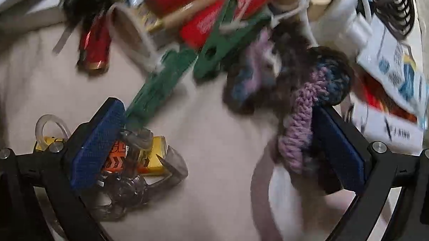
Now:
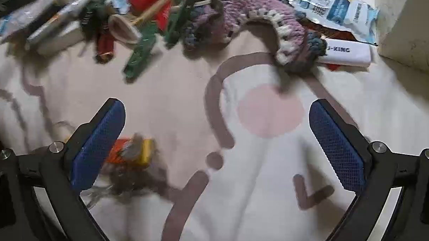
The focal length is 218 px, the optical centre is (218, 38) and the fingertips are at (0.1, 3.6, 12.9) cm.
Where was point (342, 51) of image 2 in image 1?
[404, 137]
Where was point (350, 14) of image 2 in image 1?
[416, 90]
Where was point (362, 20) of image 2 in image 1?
[422, 101]
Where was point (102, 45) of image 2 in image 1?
[91, 44]
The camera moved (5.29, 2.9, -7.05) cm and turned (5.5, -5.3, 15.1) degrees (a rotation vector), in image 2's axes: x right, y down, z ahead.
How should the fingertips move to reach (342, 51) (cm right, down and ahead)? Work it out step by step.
In image 1: (404, 137)
Lens distortion: too large to triangulate
Depth ~ 14.9 cm
Right of the camera ~ 9.5 cm
Down from the camera ~ 1.0 cm
From the fingertips = (right, down, depth) - fingertips = (9.5, 1.0, 14.9) - (0.1, 3.6, 12.9) = (9.4, -2.6, 2.0) cm
Between the fingers? no
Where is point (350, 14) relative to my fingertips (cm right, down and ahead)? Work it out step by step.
In image 1: (416, 90)
Lens distortion: too large to triangulate
Depth ~ 16.7 cm
Right of the camera ~ 11.6 cm
Down from the camera ~ -2.1 cm
From the fingertips = (right, down, depth) - fingertips = (11.6, -2.1, 16.7) - (0.1, 3.6, 12.9) = (11.5, -5.7, 3.8) cm
Between the fingers? no
